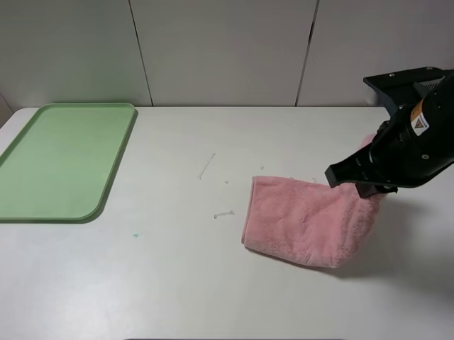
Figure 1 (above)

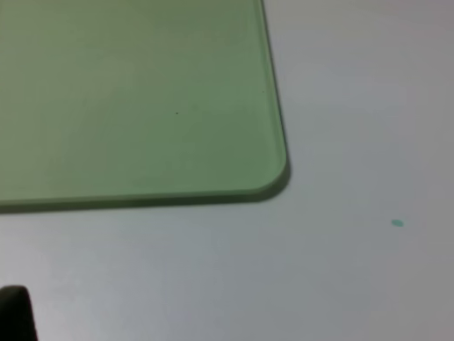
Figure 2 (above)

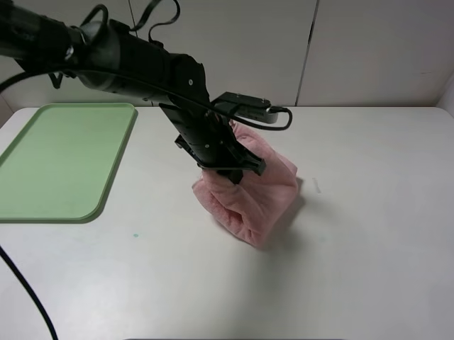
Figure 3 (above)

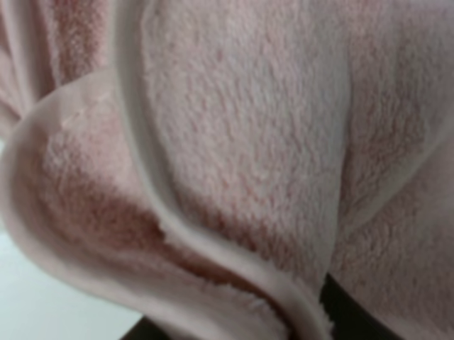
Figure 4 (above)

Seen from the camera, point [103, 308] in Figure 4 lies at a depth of 15.9 centimeters.
